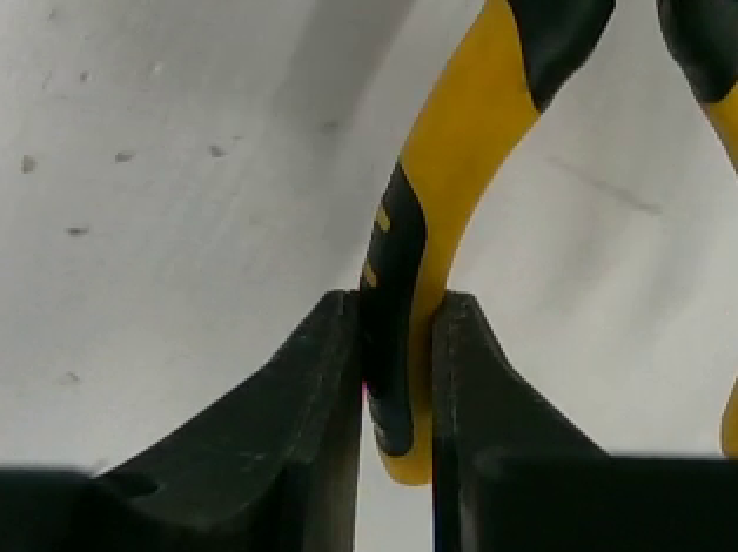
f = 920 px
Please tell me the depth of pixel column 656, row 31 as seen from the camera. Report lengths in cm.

16.3 cm.

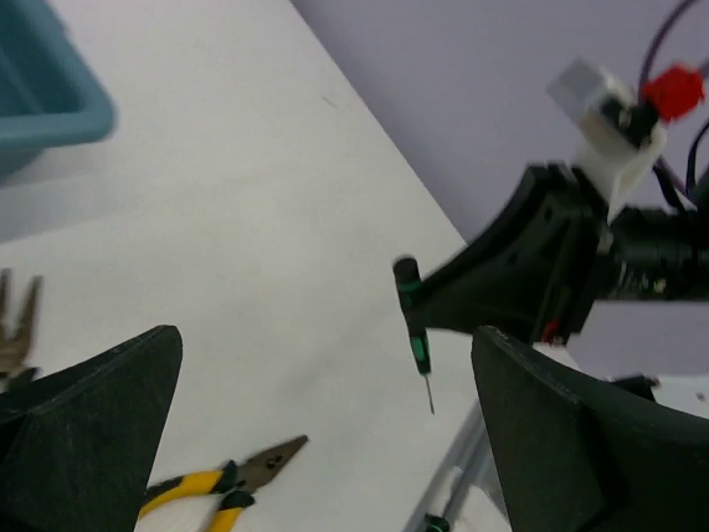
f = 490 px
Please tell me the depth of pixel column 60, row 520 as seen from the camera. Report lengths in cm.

8.5 cm.

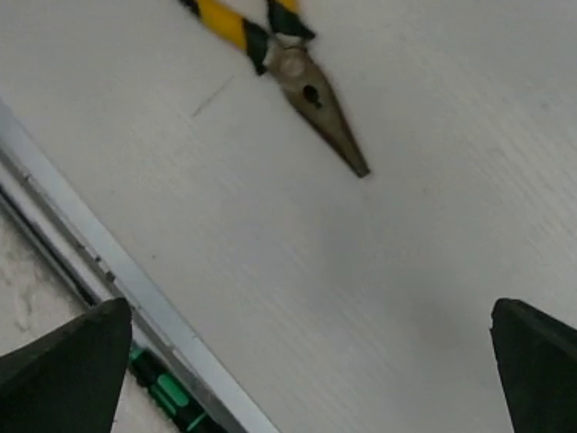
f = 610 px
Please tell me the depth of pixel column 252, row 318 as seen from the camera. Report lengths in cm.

29.9 cm.

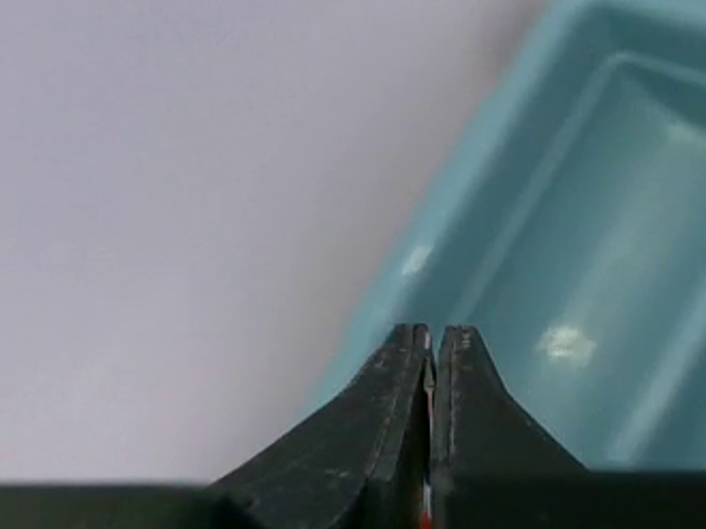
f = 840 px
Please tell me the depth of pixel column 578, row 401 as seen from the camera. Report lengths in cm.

38.8 cm.

